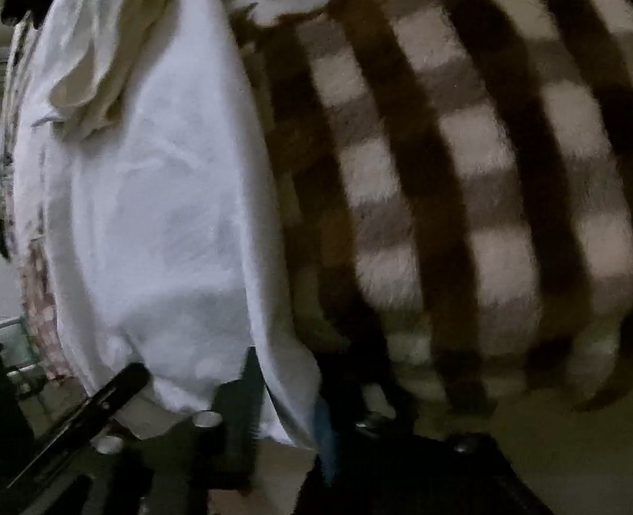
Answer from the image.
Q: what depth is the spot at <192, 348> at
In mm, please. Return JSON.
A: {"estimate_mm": 132}
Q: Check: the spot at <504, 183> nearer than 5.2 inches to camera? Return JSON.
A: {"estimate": true}
